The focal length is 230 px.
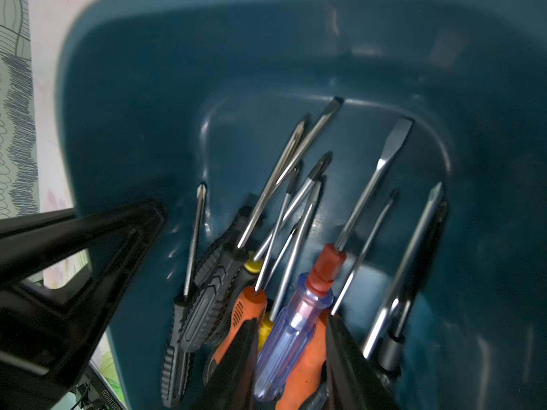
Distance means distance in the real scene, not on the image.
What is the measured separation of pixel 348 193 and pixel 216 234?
94mm

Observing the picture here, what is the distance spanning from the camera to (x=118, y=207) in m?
0.115

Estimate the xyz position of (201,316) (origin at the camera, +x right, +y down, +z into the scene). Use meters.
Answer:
(-0.045, 0.066, 0.150)

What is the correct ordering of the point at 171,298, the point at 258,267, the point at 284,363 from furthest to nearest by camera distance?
the point at 171,298, the point at 258,267, the point at 284,363

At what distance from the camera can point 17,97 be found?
1.243ft

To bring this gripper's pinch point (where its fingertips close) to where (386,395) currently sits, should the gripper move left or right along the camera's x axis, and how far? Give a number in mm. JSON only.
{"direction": "right", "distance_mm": 22}

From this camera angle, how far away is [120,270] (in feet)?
0.385

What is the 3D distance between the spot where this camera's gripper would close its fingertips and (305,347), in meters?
0.031

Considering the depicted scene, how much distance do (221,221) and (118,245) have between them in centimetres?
5.6

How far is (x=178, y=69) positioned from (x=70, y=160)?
56mm

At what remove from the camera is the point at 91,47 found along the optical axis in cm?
8.5

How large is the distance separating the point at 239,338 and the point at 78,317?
3.10 inches

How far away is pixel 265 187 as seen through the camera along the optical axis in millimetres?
129

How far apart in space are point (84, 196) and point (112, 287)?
0.134 feet

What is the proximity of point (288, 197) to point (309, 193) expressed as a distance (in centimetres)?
1.2

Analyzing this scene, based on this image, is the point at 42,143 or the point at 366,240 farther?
the point at 42,143

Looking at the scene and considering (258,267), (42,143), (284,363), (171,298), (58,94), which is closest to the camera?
(58,94)

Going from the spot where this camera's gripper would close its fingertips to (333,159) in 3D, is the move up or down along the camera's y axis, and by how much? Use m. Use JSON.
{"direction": "up", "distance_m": 0.070}

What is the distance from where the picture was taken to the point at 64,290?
0.110 metres

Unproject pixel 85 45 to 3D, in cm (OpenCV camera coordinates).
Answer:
(-6.5, -5.2, 8.4)

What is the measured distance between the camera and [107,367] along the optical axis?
1.161ft

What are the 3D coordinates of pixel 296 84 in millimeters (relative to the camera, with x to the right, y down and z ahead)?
(11, -52, 106)

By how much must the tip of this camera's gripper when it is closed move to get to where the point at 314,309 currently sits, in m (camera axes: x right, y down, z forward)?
(0.014, -0.001, 0.018)

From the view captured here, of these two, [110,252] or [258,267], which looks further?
[258,267]

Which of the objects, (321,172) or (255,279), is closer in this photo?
(321,172)

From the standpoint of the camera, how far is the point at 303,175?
121mm

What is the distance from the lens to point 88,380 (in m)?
0.371
